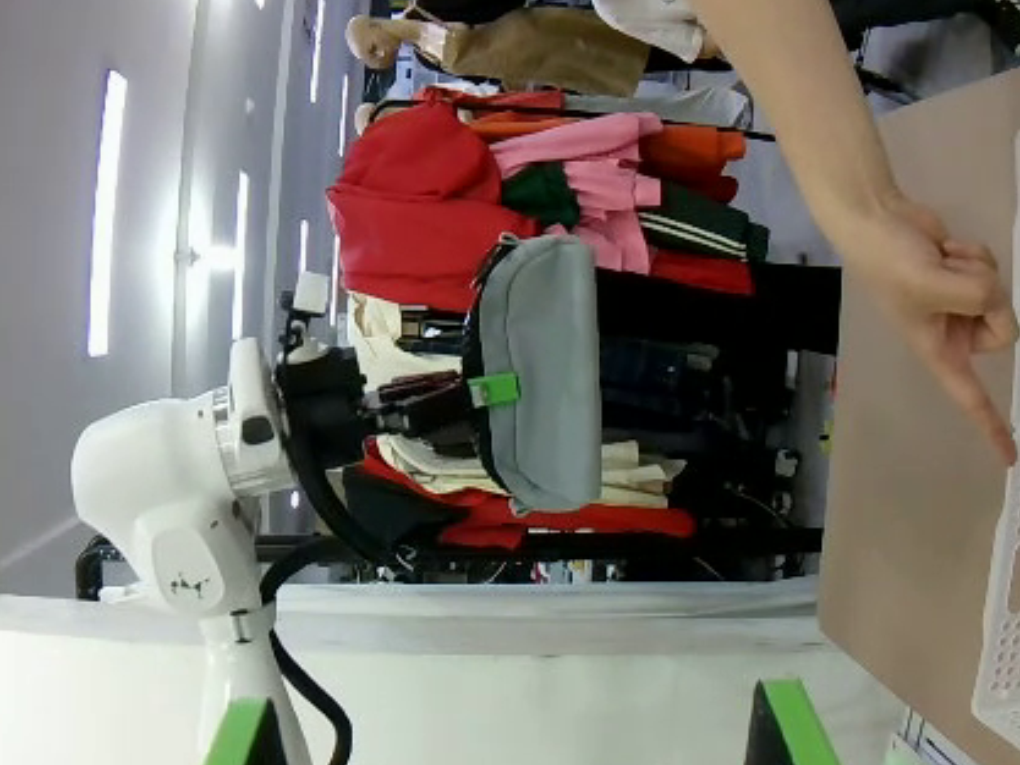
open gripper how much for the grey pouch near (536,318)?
96 millimetres

